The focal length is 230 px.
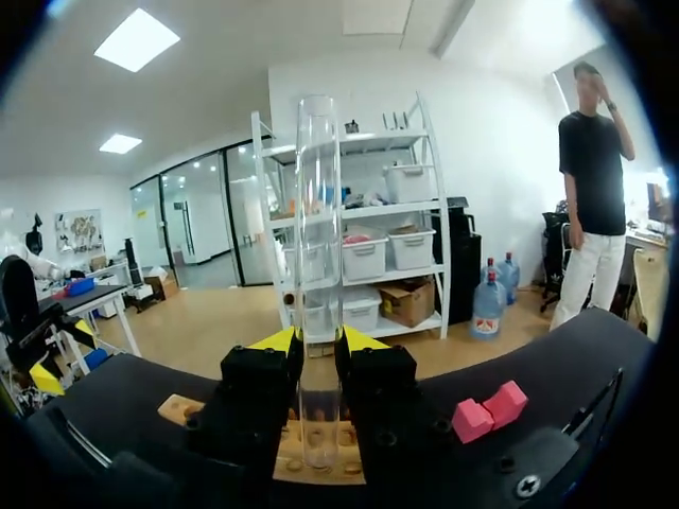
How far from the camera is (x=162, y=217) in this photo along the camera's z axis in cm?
347.6

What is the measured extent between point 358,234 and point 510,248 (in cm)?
169.1

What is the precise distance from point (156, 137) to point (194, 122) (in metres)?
0.860

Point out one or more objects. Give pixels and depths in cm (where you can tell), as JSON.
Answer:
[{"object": "small pink block", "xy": [492, 409]}, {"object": "test tube", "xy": [318, 275], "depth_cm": 8.3}]

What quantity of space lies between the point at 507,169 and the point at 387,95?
4.370 feet

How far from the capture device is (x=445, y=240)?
129.8 centimetres

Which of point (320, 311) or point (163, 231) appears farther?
point (163, 231)

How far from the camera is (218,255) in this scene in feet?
12.446

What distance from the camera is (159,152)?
10.324 feet

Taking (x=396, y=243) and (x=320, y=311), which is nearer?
(x=320, y=311)

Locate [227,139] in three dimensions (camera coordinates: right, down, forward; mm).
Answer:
(-1552, -1700, 3013)

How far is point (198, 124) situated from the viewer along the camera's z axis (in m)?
2.837

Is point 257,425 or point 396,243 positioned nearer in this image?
point 257,425

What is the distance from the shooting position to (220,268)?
3.863 metres

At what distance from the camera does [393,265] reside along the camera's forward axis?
4.637 ft

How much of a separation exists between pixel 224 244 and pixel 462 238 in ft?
11.878

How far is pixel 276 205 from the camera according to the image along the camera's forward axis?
177.9cm

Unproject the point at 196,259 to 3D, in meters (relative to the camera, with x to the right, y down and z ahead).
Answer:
(-2.547, 0.245, 3.914)
